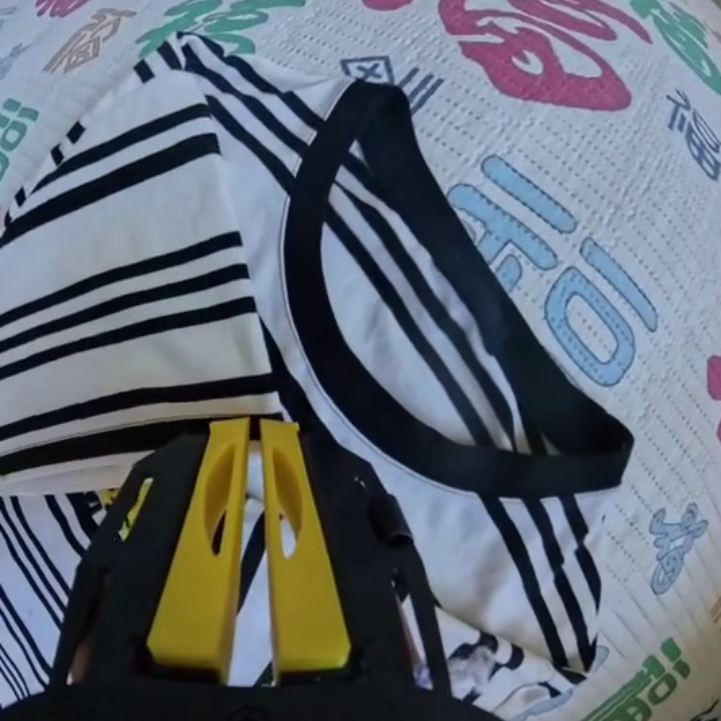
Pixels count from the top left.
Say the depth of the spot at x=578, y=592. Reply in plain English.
The estimated depth of the spot at x=578, y=592 from the camera is 14.9 centimeters.
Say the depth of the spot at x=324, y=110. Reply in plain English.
The estimated depth of the spot at x=324, y=110 from the camera is 16.0 centimeters.
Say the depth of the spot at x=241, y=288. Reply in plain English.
The estimated depth of the spot at x=241, y=288 from the camera is 15.2 centimeters.
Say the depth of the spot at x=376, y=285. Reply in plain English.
The estimated depth of the spot at x=376, y=285 from the camera is 15.5 centimeters.
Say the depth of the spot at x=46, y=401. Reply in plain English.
The estimated depth of the spot at x=46, y=401 from the camera is 13.9 centimeters.
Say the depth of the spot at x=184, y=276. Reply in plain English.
The estimated depth of the spot at x=184, y=276 from the camera is 15.0 centimeters.
